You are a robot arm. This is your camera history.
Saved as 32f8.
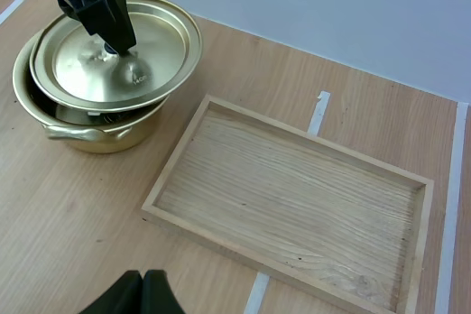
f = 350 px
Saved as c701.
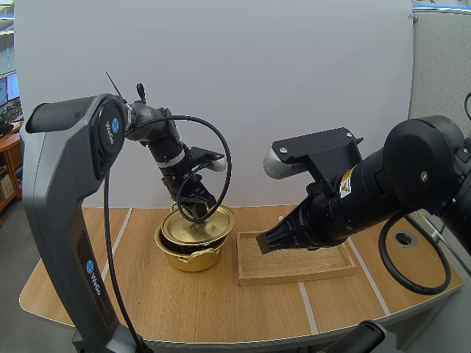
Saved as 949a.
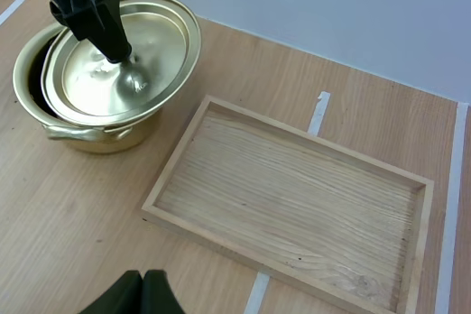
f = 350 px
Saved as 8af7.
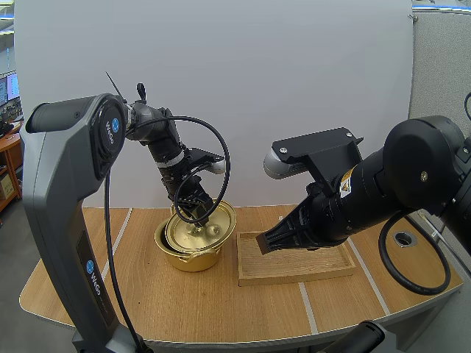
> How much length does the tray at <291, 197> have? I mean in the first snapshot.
close to 26.0 centimetres
